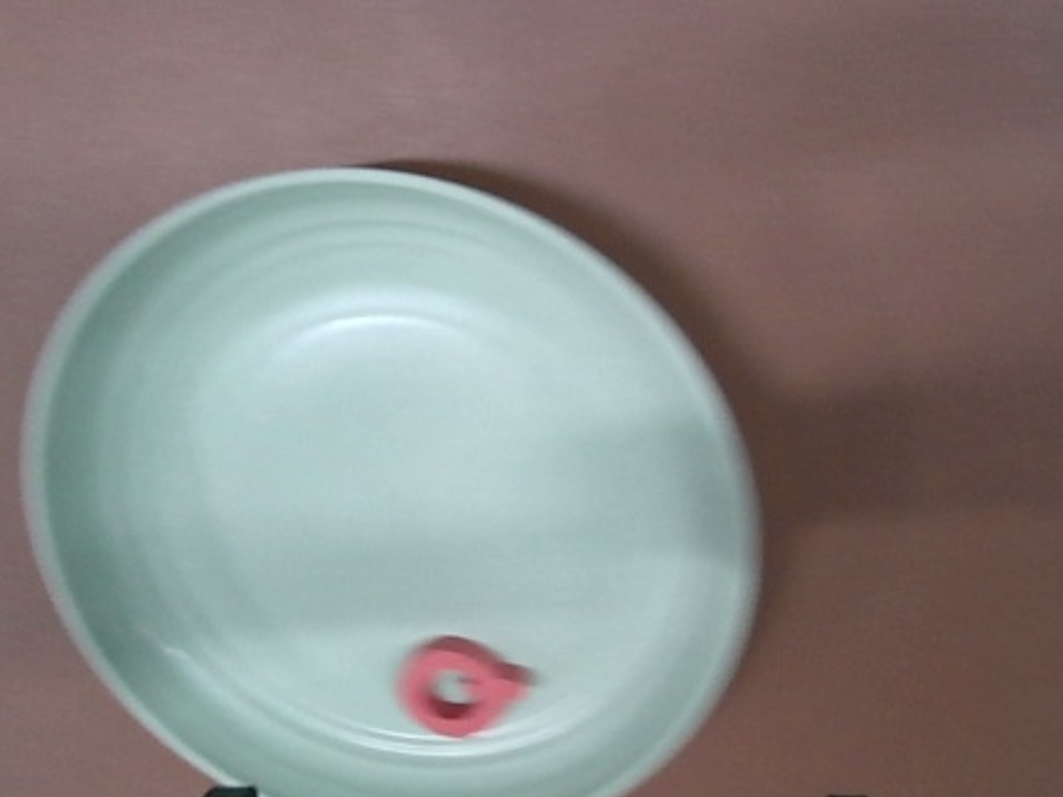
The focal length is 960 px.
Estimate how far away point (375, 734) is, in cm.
30.6
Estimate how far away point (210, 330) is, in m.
0.26
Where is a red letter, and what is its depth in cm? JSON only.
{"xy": [461, 685], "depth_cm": 29.4}
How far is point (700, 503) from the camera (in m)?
0.26
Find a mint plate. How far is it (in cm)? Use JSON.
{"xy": [205, 352], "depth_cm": 26.3}
